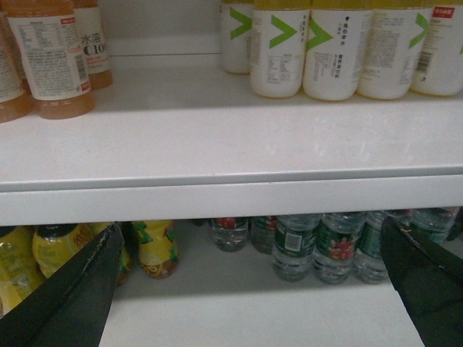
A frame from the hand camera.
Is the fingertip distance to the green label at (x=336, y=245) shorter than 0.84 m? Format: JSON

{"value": true}

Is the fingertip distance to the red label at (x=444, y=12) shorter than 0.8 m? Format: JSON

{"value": true}

